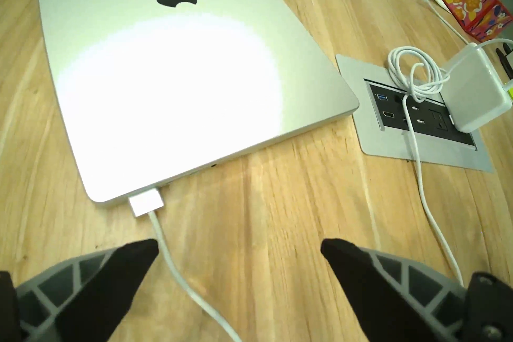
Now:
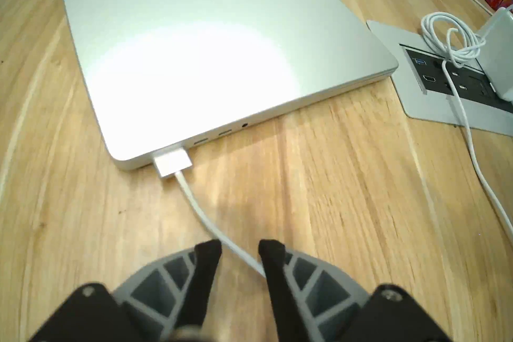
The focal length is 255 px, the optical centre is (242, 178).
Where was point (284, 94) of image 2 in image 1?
[251, 137]
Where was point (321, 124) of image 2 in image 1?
[284, 161]
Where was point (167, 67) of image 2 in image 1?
[142, 107]
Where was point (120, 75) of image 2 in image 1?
[97, 114]
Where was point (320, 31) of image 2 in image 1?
[289, 71]
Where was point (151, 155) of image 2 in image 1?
[126, 196]
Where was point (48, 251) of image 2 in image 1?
hidden
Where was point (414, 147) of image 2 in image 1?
[366, 183]
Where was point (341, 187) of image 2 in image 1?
[297, 222]
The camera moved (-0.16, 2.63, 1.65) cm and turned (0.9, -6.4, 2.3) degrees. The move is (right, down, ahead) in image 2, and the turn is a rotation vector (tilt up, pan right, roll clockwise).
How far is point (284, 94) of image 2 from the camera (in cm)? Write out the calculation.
Same point in image 1: (251, 137)
Lens distortion: small
With the camera's turn undone = (251, 137) rotated by (-0.9, 6.4, -2.3) degrees = (278, 140)
Parallax in y = 140 - 94 = 46 px
Pixels from centre = 140 - 178 = -38 px
Depth = (focal length · move down - pixels from centre · move ahead) / parallax = (255 · 2.63 - (-38) · 1.65) / 46 = (670.65 - (-62.7)) / 46 = 733.35 / 46 = 15.9 cm
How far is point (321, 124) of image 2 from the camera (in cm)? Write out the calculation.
Same point in image 1: (284, 161)
Lens distortion: small
With the camera's turn undone = (284, 161) rotated by (-0.9, 6.4, -2.3) degrees = (313, 162)
Parallax in y = 162 - 124 = 38 px
Pixels from centre = 162 - 178 = -16 px
Depth = (focal length · move down - pixels from centre · move ahead) / parallax = (255 · 2.63 - (-16) · 1.65) / 38 = (670.65 - (-26.4)) / 38 = 697.05 / 38 = 18.3 cm
